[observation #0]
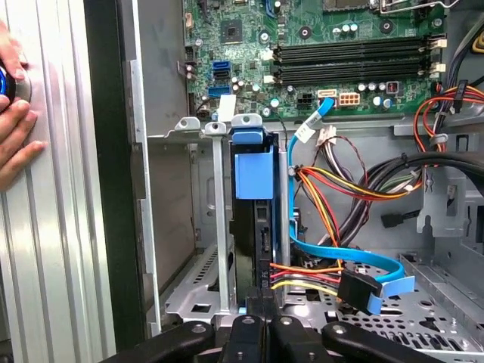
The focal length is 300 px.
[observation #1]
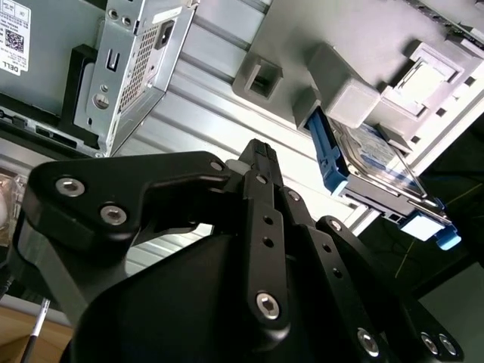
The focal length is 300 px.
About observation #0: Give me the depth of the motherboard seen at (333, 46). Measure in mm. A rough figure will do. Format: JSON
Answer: {"estimate_mm": 283}
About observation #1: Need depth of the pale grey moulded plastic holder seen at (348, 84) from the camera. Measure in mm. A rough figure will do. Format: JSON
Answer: {"estimate_mm": 189}
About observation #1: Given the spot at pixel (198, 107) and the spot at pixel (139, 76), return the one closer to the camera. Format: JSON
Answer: {"estimate": "spot at pixel (139, 76)"}
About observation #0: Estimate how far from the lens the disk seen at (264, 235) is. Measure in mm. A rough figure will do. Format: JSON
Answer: {"estimate_mm": 180}
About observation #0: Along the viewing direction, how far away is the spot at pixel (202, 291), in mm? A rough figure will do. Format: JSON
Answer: {"estimate_mm": 219}
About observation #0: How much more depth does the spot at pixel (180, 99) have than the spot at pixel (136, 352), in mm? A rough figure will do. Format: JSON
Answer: {"estimate_mm": 210}
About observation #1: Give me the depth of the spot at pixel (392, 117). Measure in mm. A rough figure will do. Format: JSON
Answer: {"estimate_mm": 340}
